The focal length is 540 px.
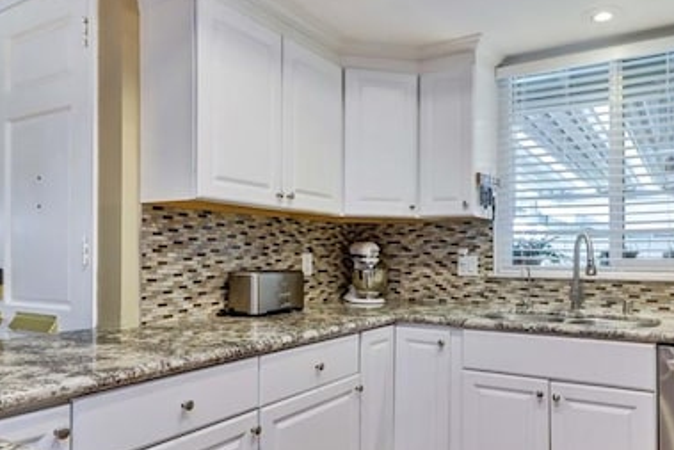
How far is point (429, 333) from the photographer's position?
94.2 inches

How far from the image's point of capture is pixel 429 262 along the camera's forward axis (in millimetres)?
3093

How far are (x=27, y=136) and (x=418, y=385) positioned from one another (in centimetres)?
200

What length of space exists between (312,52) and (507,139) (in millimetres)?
1173

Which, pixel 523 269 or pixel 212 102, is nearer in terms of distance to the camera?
pixel 212 102

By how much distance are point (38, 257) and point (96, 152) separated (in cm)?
54

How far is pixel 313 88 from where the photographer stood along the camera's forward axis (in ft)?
8.52

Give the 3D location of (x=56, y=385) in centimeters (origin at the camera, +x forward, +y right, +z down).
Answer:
(125, -62, 36)

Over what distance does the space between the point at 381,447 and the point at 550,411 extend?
76 cm

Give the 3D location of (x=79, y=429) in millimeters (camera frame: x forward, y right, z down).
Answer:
(1283, -593, 476)

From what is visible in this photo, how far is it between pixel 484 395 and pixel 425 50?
174 centimetres

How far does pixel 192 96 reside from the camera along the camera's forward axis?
2000 mm

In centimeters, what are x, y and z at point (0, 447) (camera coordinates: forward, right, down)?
(80, -48, 32)

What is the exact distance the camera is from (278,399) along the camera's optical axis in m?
1.83

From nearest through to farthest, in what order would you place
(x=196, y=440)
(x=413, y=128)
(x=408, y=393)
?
(x=196, y=440) < (x=408, y=393) < (x=413, y=128)

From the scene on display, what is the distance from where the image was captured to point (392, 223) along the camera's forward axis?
322cm

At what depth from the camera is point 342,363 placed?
2148 mm

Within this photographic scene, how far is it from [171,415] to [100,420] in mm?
200

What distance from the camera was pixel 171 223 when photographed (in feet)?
7.35

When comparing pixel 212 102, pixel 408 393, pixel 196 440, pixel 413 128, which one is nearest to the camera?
pixel 196 440

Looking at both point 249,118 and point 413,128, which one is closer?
point 249,118

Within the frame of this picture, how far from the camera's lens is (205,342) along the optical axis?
1729 millimetres
